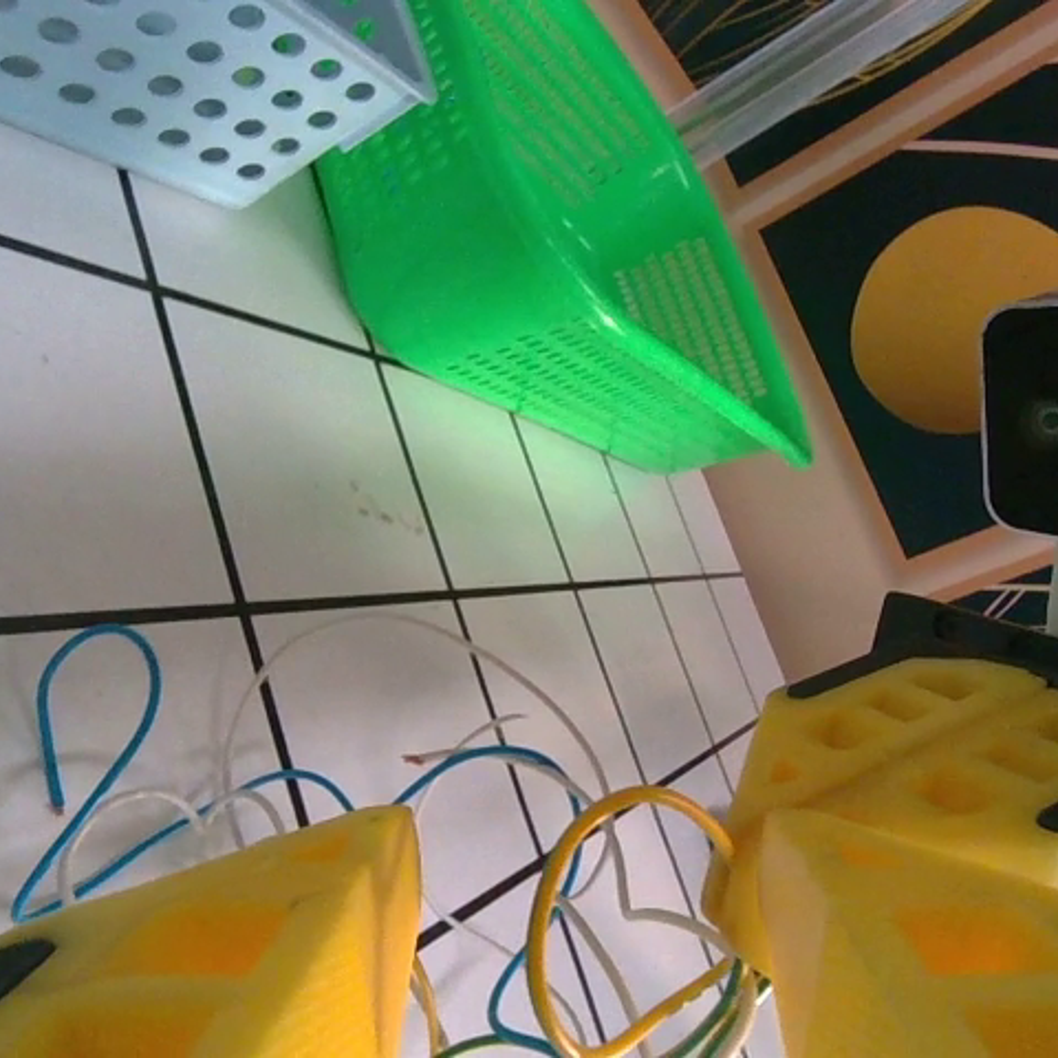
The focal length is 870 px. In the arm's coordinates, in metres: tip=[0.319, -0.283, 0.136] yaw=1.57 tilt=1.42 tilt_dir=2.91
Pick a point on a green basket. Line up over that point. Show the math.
Green basket: pixel (536, 247)
Where the gripper would land: left of the picture
Gap right in the picture ≈ 0.017 m
Gap up in the picture ≈ 0.217 m
Picture right, in the arm's axes = (cos(yaw), sin(yaw)) = (cos(1.57), sin(1.57)) = (0.001, 1.000)
Picture up, in the arm's axes = (-sin(yaw), cos(yaw)) = (-1.000, 0.001)
Move = gap right × picture right + gap up × picture up = 0.017 × (0.001, 1.000) + 0.217 × (-1.000, 0.001) = (-0.217, 0.017) m
Target = tip + move = (0.319, -0.283) + (-0.217, 0.017) = (0.102, -0.266) m
Distance to move = √((-0.217)² + 0.017²) = 0.218 m
Lined up before the move (within 0.02 m)? 0.218 ≥ 0.02, so no
